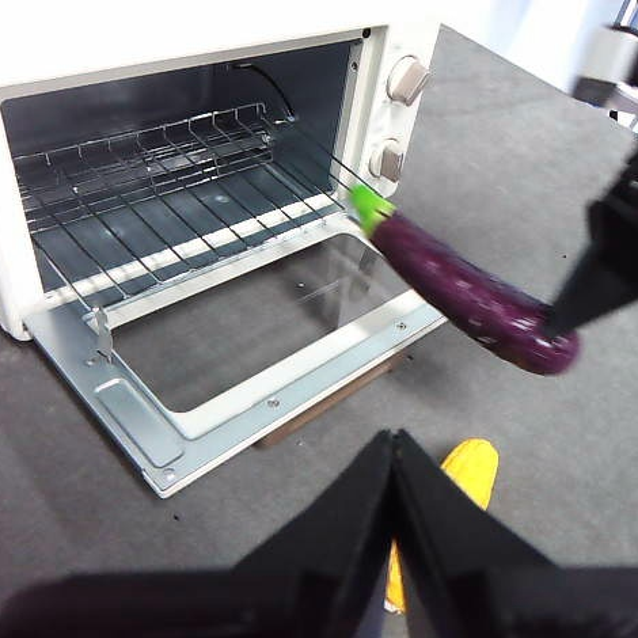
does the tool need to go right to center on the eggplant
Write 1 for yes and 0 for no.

1

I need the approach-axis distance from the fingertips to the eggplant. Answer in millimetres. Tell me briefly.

242 millimetres.

